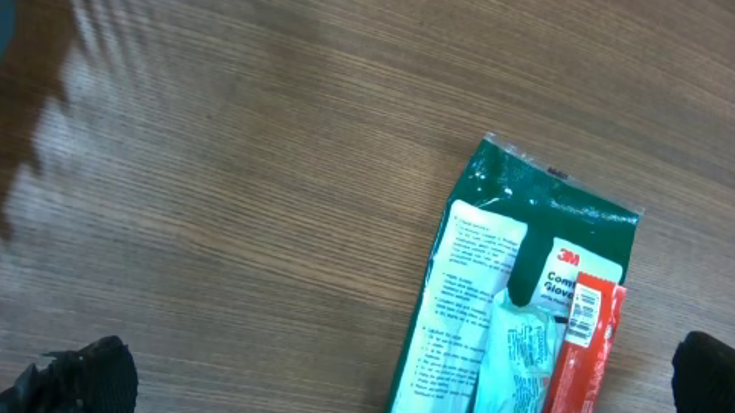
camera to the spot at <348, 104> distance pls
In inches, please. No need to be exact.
The spot at <348, 104> sits about 12 inches away.
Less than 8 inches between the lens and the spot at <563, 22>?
No.
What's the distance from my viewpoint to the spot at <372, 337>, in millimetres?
Looks like 299 millimetres.
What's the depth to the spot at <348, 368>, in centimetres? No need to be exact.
It's roughly 30 centimetres from the lens.
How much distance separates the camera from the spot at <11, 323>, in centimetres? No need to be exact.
Its depth is about 27 centimetres.
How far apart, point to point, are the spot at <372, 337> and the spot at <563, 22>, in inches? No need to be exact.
roughly 10 inches
